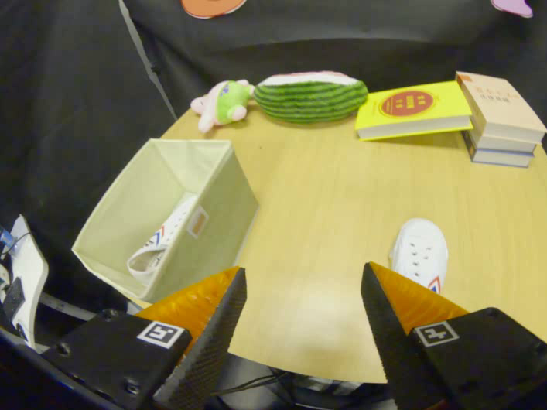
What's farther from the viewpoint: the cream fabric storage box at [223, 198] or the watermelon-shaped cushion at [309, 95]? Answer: watermelon-shaped cushion
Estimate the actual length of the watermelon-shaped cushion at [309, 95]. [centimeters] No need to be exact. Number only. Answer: 29
